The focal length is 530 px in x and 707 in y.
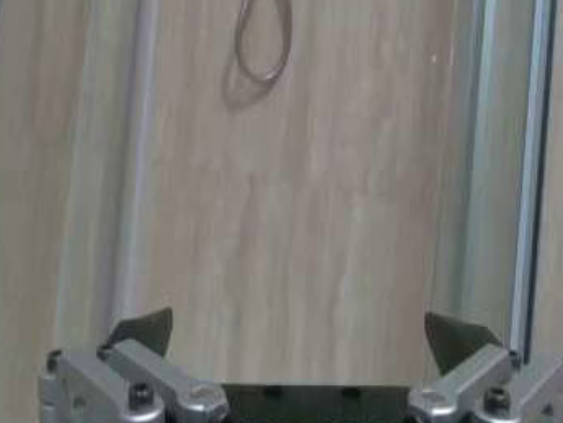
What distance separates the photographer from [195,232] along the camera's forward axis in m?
1.112

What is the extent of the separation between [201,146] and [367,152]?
34.8 cm

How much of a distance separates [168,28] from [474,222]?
707 millimetres

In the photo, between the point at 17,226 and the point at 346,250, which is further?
the point at 346,250

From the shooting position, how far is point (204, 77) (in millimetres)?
1120

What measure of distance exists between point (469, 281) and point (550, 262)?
0.154m

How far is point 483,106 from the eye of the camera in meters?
1.070

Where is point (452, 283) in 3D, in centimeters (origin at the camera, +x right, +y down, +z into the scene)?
(34.1, 10.6, 107.4)

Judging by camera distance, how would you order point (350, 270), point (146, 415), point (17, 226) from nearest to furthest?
1. point (146, 415)
2. point (17, 226)
3. point (350, 270)

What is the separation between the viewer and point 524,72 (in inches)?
27.57

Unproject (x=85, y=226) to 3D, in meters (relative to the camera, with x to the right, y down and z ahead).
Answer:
(-0.416, 0.023, 1.123)

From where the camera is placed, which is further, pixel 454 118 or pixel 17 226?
pixel 454 118

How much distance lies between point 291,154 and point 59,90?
0.477 metres

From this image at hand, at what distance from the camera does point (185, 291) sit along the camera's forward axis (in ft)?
3.643

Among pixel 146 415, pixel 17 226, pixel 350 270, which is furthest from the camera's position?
pixel 350 270

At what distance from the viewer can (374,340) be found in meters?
1.077

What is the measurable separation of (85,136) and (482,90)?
831 millimetres

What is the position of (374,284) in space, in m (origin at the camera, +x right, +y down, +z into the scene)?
(0.186, 0.109, 1.081)

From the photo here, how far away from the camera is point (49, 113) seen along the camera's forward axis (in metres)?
1.018

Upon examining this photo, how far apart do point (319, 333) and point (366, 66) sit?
42.4 centimetres

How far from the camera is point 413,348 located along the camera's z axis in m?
1.071

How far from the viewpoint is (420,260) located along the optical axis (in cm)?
107.4
